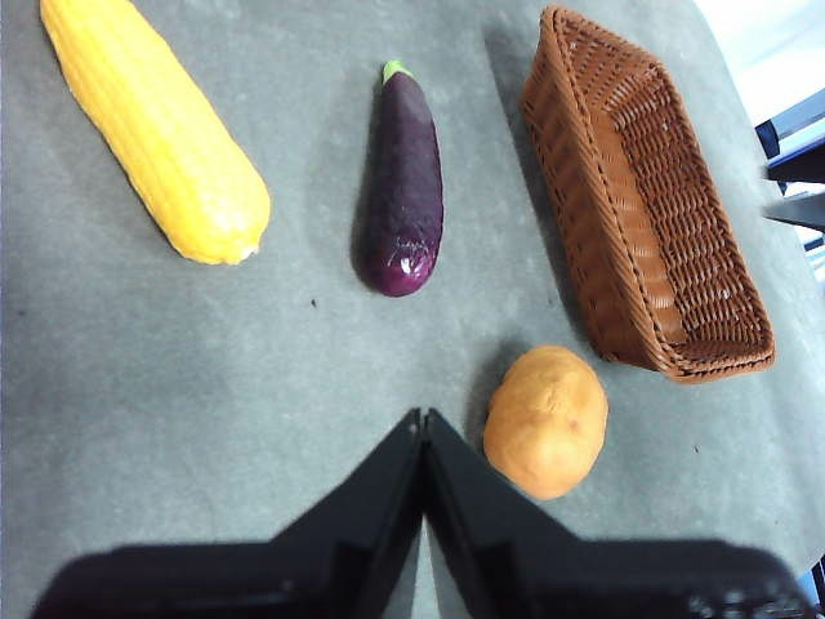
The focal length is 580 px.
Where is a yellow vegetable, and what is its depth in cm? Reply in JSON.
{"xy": [199, 186], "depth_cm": 22.9}
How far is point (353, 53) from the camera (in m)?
0.37
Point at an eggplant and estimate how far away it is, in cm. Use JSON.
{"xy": [405, 209], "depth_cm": 30.3}
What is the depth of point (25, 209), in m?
0.22
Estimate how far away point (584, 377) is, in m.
0.32
